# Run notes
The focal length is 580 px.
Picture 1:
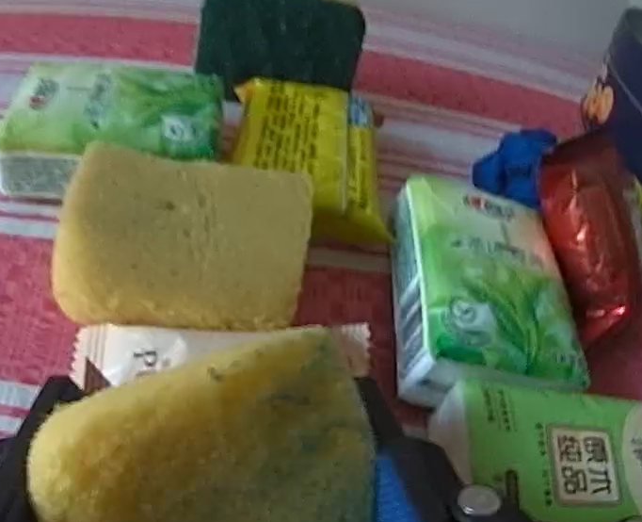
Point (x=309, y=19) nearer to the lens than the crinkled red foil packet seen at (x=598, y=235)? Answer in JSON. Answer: {"result": false}
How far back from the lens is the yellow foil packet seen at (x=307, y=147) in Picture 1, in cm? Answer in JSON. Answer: {"result_cm": 19.4}
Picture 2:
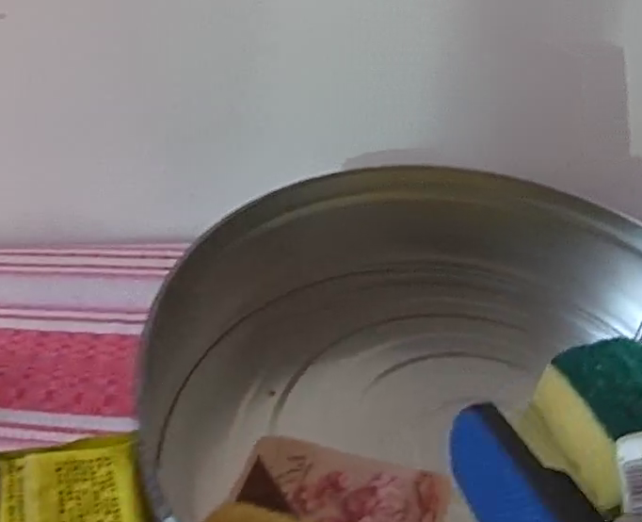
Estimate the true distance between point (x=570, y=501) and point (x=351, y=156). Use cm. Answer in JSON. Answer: {"result_cm": 26.3}
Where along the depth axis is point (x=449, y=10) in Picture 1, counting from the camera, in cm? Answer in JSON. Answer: {"result_cm": 37.7}
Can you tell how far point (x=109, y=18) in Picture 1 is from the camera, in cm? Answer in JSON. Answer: {"result_cm": 27.5}
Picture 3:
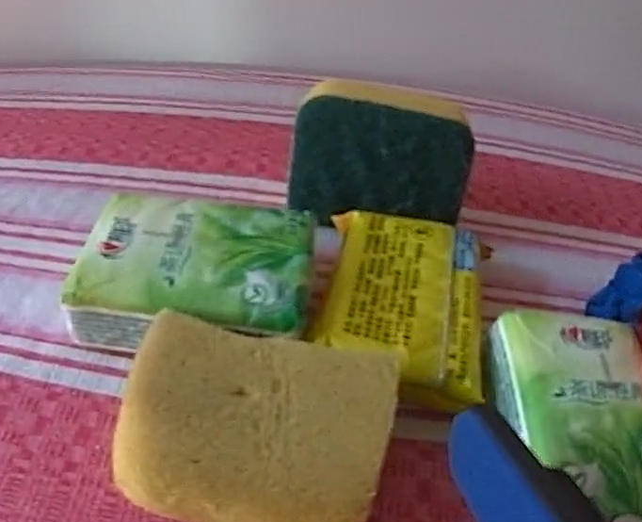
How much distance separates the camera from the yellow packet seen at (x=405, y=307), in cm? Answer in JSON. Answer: {"result_cm": 17.4}
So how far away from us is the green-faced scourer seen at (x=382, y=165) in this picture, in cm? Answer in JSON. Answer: {"result_cm": 20.8}
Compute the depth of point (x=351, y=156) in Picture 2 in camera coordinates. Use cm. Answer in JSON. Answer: {"result_cm": 32.3}
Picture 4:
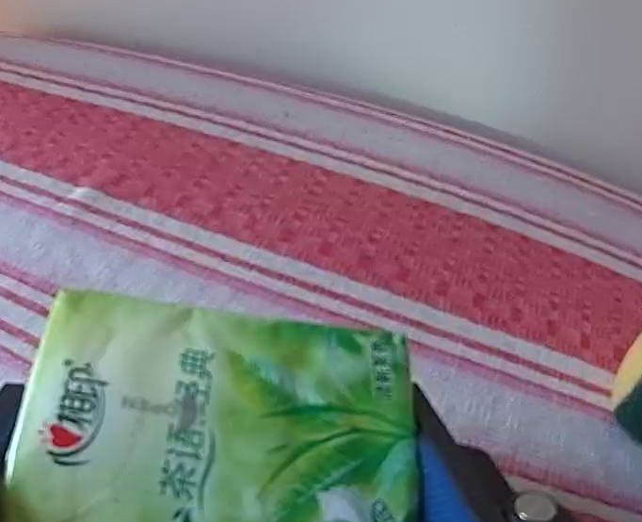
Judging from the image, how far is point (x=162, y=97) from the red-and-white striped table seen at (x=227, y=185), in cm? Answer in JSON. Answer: {"result_cm": 6.8}
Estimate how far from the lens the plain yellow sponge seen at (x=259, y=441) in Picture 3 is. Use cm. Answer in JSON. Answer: {"result_cm": 13.0}
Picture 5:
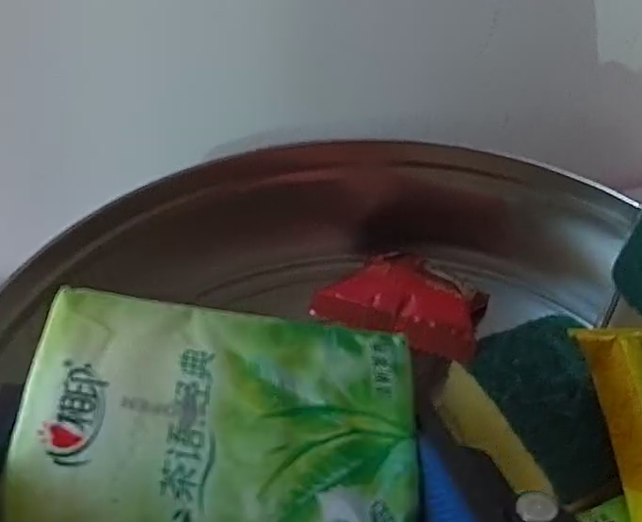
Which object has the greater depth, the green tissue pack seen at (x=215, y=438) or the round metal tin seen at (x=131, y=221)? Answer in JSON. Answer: {"result": "round metal tin"}
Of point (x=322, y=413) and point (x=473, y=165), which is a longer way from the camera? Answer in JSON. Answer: {"result": "point (x=473, y=165)"}
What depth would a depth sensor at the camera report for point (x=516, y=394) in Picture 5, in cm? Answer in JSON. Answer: {"result_cm": 14.4}
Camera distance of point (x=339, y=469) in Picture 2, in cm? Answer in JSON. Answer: {"result_cm": 18.3}
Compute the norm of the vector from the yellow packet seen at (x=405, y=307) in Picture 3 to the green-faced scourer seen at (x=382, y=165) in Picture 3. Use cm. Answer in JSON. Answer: {"result_cm": 6.0}
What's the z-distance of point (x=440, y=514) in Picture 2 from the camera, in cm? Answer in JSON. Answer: {"result_cm": 17.8}
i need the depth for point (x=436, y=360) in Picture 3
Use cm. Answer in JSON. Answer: {"result_cm": 15.9}
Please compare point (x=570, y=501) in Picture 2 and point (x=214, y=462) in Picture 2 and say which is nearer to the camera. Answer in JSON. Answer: {"result": "point (x=570, y=501) in Picture 2"}
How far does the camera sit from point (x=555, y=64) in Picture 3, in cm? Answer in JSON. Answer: {"result_cm": 33.3}
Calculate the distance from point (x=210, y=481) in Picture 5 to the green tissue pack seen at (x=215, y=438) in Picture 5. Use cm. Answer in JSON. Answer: {"result_cm": 0.7}
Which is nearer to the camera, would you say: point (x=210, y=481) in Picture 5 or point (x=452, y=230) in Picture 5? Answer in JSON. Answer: {"result": "point (x=210, y=481) in Picture 5"}
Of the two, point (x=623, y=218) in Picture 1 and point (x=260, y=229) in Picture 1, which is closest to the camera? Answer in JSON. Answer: {"result": "point (x=260, y=229) in Picture 1"}
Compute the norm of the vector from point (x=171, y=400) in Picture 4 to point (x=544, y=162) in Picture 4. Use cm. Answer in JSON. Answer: {"result_cm": 21.6}
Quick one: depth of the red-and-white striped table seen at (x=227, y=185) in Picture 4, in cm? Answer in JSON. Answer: {"result_cm": 20.5}
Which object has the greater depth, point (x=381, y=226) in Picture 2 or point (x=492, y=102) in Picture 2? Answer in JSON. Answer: {"result": "point (x=492, y=102) in Picture 2"}
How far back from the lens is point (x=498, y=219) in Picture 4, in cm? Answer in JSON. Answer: {"result_cm": 21.6}
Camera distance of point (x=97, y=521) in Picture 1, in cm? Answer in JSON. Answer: {"result_cm": 7.6}
